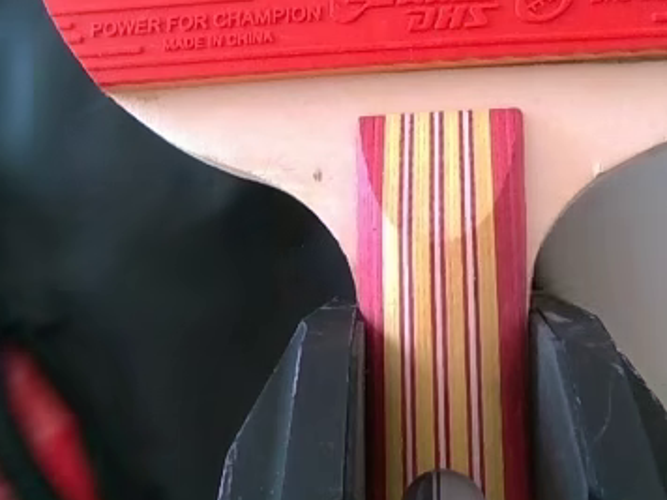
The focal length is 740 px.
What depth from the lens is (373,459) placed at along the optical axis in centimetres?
10.4

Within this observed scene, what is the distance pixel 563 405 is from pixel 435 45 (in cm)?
5.6

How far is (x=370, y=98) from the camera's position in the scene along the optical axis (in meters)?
0.113

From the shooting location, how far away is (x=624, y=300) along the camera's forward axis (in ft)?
0.587

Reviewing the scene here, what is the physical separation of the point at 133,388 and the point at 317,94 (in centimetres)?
11.3

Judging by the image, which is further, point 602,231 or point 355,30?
point 602,231

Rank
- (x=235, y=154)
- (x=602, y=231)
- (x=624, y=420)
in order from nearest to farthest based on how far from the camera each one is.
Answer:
(x=624, y=420) < (x=235, y=154) < (x=602, y=231)

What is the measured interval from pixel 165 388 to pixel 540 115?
12.7 cm

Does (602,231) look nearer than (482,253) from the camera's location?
No

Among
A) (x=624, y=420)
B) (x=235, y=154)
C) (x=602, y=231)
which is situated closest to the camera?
(x=624, y=420)

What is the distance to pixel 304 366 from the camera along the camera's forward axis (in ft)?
0.317

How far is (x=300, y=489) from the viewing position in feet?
0.256

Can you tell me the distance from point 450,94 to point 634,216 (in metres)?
0.096

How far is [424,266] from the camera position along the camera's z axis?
10.6cm

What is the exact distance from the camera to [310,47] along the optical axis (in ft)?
0.373

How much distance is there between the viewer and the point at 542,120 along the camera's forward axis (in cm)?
10.8

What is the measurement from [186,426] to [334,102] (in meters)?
0.108

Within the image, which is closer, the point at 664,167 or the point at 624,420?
the point at 624,420

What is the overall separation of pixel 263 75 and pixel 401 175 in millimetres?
28

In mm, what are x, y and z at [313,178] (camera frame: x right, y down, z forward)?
(-3, -11, 114)

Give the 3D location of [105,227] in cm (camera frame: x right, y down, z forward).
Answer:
(-6.4, -0.6, 21.2)

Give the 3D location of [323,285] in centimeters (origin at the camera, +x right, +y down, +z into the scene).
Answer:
(-0.2, 0.9, 19.1)

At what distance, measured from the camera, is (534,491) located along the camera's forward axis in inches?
4.06
